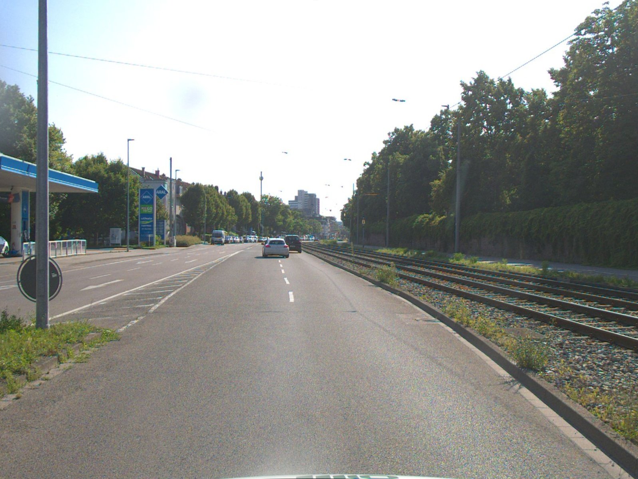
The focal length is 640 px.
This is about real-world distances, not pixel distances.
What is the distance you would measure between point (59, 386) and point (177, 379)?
1.17m

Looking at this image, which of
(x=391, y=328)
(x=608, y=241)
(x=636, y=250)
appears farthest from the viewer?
(x=608, y=241)

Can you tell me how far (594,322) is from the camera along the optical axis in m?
12.2

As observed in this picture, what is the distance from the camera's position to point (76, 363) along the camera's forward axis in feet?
25.2

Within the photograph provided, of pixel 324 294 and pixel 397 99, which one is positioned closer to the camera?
pixel 324 294

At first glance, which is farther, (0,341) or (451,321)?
(451,321)

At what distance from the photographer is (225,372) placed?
7270 mm

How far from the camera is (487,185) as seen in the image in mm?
53717

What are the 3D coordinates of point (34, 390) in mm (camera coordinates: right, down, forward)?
(-2774, 1400, 6260)

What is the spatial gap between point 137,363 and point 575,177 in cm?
3344

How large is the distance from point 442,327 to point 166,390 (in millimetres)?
6002

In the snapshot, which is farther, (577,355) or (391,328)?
(391,328)

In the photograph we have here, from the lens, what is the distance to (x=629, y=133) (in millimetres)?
34604

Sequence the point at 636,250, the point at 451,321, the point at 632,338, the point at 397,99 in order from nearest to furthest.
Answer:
the point at 632,338 → the point at 451,321 → the point at 397,99 → the point at 636,250

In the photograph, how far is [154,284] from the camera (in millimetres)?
20007

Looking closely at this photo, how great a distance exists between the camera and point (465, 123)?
196 feet

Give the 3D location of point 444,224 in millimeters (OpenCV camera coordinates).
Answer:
(11261, -1251, 58029)

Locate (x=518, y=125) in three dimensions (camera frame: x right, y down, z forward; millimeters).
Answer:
(16999, -9273, 55122)

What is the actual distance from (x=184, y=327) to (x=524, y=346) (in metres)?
5.77

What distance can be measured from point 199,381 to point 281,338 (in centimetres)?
307

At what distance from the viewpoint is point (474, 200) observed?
53.3 metres

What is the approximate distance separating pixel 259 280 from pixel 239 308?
28.4ft

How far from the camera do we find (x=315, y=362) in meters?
8.00
